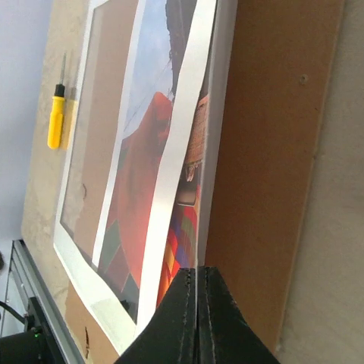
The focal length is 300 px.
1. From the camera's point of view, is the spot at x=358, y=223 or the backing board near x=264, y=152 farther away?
the backing board near x=264, y=152
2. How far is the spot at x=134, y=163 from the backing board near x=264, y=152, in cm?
around 14 cm
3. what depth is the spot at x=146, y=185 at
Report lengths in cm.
around 26 cm
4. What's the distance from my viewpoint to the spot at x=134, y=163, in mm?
around 283 mm
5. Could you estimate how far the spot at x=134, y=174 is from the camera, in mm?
around 281 mm
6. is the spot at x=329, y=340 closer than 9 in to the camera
yes
